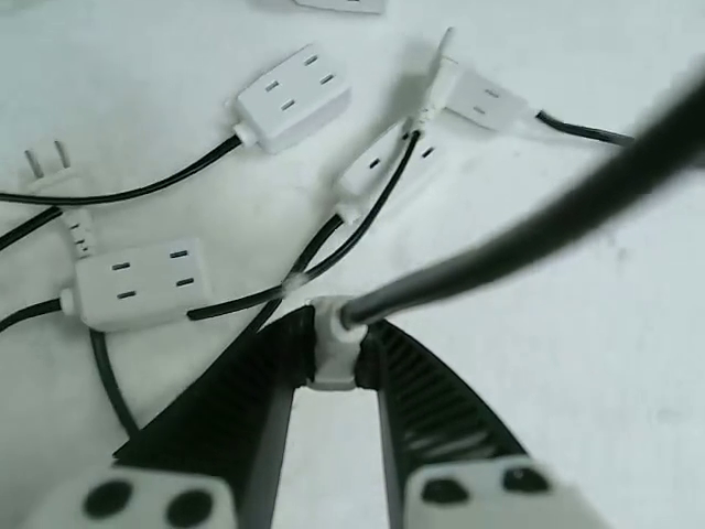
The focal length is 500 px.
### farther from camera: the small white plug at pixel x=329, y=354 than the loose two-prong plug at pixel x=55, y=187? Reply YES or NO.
NO

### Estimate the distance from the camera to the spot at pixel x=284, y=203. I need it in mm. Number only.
233

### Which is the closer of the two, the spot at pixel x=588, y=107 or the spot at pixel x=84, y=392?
spot at pixel x=84, y=392

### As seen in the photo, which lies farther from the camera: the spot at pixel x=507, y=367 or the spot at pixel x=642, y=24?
spot at pixel x=642, y=24

